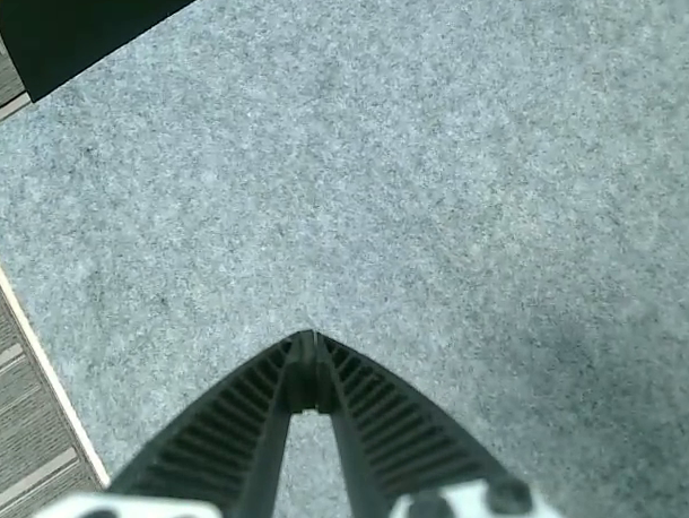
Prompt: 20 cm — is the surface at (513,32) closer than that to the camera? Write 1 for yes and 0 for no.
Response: 0

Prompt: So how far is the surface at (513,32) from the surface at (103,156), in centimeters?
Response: Around 26.4 cm

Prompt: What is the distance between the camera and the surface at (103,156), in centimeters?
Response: Around 31.8 cm

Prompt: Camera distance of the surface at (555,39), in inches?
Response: Around 12.2 in

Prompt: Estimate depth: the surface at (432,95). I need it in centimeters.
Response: Around 30.9 cm

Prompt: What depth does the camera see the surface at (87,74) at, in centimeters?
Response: Around 32.8 cm

